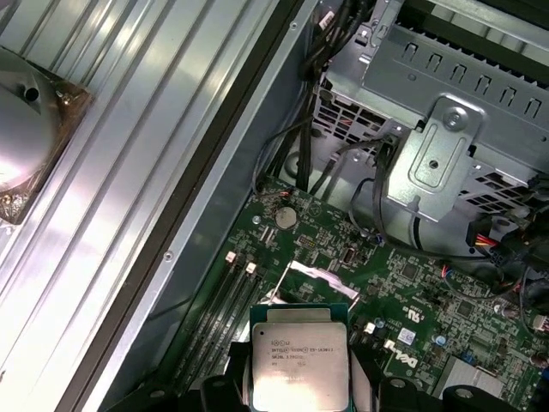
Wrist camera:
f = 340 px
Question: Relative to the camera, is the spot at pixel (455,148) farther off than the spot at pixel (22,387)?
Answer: no

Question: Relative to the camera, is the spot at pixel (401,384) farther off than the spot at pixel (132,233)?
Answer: no

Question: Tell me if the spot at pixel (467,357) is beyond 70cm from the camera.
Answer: no

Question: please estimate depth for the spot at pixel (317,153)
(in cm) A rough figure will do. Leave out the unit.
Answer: 34

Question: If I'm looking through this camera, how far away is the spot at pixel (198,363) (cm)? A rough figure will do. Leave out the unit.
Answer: 31

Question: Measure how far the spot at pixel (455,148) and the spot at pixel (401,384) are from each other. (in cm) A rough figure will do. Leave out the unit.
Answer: 18

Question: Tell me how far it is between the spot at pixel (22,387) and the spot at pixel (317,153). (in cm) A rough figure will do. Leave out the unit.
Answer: 38

